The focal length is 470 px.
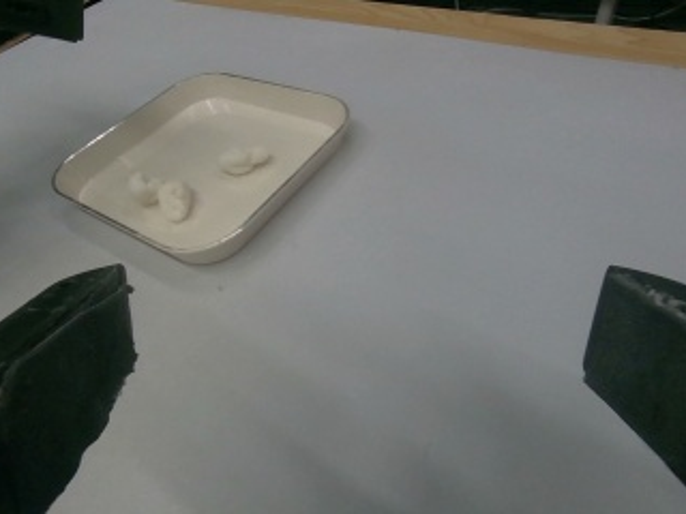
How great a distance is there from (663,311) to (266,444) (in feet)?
0.464

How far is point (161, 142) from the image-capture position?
32.0 cm

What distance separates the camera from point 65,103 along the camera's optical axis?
1.254 ft

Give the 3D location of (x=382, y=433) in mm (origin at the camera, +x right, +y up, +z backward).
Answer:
(14, -65, -173)

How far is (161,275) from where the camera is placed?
237mm

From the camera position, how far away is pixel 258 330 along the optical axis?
20.8cm

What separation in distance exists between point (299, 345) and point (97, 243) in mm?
143

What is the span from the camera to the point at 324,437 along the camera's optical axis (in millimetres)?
174

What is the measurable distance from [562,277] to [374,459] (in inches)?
4.55

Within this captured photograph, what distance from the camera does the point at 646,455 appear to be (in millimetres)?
161

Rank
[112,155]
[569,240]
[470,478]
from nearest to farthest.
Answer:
1. [470,478]
2. [569,240]
3. [112,155]

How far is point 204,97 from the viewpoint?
350 millimetres

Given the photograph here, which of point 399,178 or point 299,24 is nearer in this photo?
point 399,178

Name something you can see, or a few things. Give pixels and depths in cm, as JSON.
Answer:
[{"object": "tray", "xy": [206, 249], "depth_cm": 22.1}, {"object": "lumps", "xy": [161, 195], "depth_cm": 26.4}]

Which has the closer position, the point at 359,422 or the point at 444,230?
the point at 359,422

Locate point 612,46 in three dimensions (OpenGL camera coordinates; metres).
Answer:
(0.211, 0.167, -0.381)

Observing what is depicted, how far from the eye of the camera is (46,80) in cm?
42.1

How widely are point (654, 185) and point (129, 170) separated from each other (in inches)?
12.00
